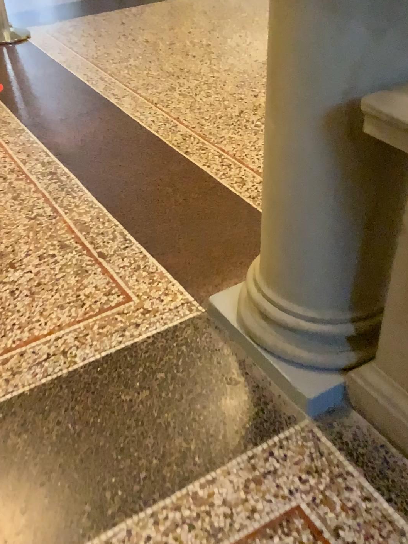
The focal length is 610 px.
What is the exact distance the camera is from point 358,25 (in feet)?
4.04

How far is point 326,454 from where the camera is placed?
162 centimetres

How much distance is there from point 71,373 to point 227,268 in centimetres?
70

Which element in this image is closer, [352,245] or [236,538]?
[236,538]

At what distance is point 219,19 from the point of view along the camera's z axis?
15.7 ft

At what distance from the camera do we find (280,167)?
151cm

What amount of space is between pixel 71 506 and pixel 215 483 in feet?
1.20

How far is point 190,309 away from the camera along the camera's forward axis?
2.08 metres

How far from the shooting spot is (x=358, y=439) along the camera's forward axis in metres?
1.66

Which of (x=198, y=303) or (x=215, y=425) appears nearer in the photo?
(x=215, y=425)

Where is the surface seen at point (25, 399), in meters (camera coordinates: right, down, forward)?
(-0.52, 0.37, 1.80)

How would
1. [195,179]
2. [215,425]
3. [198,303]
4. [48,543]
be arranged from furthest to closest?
[195,179] > [198,303] > [215,425] > [48,543]

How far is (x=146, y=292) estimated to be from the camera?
2.16 metres

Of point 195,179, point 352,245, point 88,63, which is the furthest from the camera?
point 88,63

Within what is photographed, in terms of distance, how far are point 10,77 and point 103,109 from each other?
0.90m

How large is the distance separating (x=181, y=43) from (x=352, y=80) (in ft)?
11.2

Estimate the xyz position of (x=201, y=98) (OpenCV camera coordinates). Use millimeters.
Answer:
(-14, -1022, 3587)

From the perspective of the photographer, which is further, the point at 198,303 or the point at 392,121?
the point at 198,303

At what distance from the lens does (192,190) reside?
8.98ft

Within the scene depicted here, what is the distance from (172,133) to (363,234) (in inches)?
72.8

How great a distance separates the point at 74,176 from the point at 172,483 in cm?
172

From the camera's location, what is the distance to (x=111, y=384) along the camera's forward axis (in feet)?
6.02

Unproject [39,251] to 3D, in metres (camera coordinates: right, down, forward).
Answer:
(-0.64, -0.08, 2.39)
